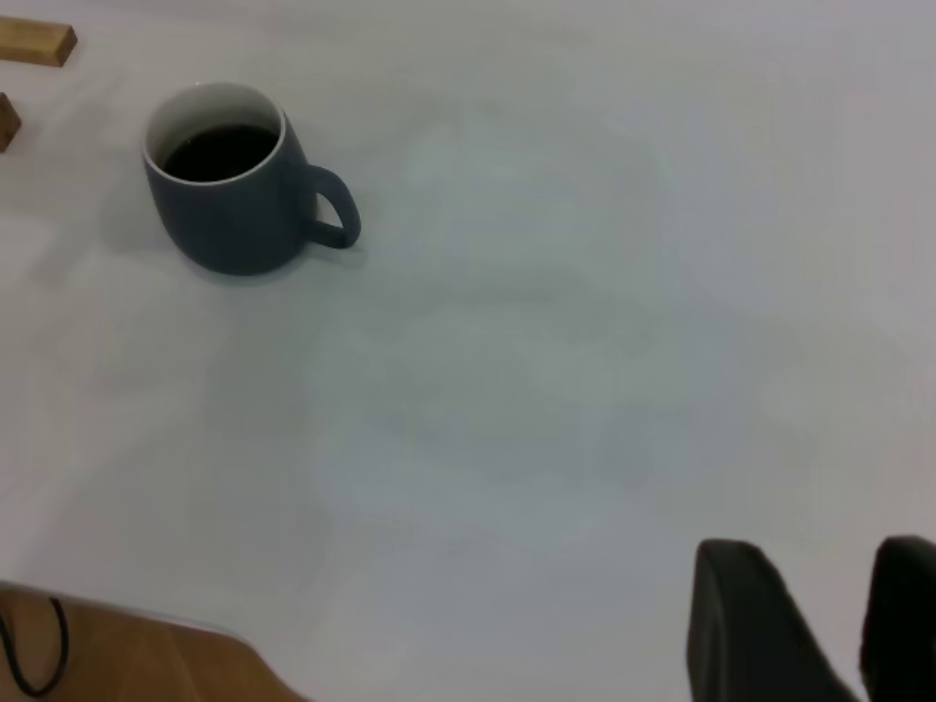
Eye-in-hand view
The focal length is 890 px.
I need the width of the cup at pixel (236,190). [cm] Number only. 9.3
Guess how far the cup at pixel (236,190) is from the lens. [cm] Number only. 51.5
